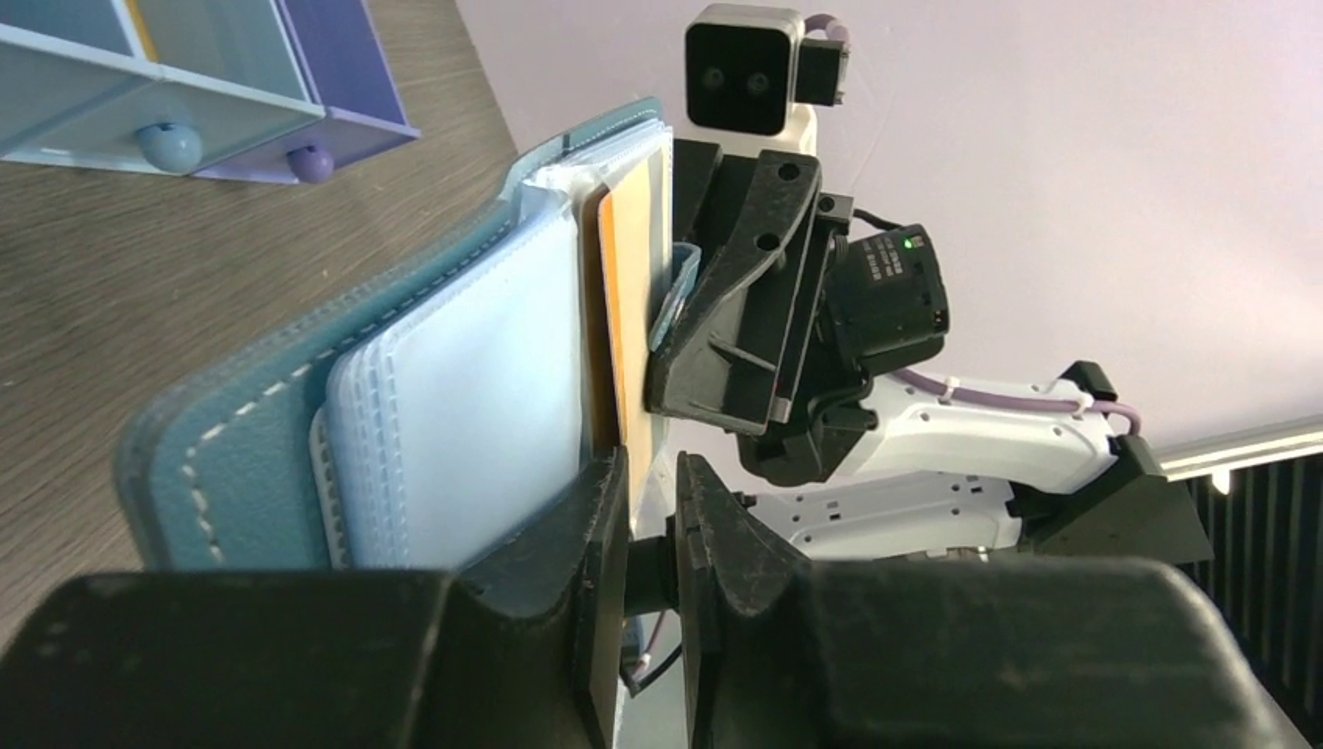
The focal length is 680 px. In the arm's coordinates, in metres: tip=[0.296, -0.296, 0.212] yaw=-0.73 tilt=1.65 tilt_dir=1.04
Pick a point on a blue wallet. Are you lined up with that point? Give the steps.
Blue wallet: pixel (212, 461)
Going straight down, the gripper lands at: (24, 646)
Error right in the picture ≈ -0.071 m, ignoring height (the point only appears right of the landing spot because of the viewpoint)
Error up in the picture ≈ -0.059 m, ignoring height (the point only appears above the landing spot because of the viewpoint)
Picture right, in the arm's axes = (cos(yaw), sin(yaw)) = (cos(-0.73), sin(-0.73)) = (0.745, -0.667)
Picture up, in the arm's axes = (-sin(yaw), cos(yaw)) = (0.667, 0.745)
Move = error right × picture right + error up × picture up = -0.071 × (0.745, -0.667) + (-0.059) × (0.667, 0.745) = (-0.092, 0.003) m
New position = tip + move = (0.296, -0.296) + (-0.092, 0.003) = (0.204, -0.293) m
Length of the move = √((-0.092)² + 0.003²) = 0.092 m
Lined up (within 0.02 m)? 0.092 ≥ 0.02, so no
